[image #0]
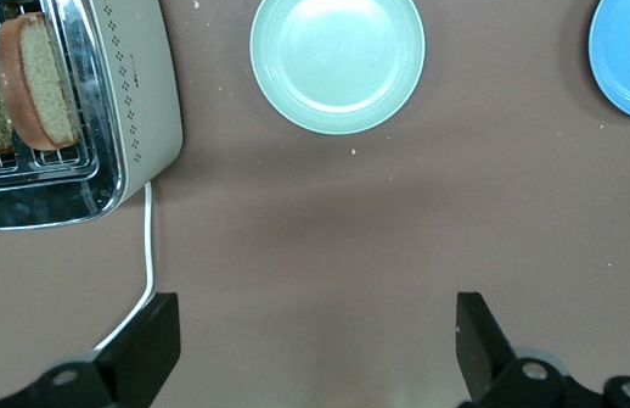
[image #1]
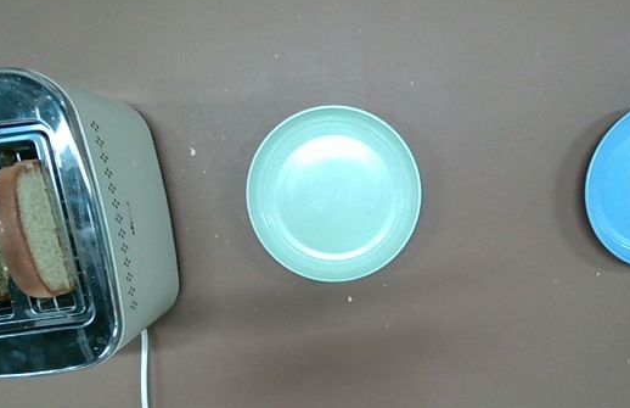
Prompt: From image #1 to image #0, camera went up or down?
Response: Down

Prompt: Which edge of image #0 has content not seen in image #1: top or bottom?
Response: Bottom

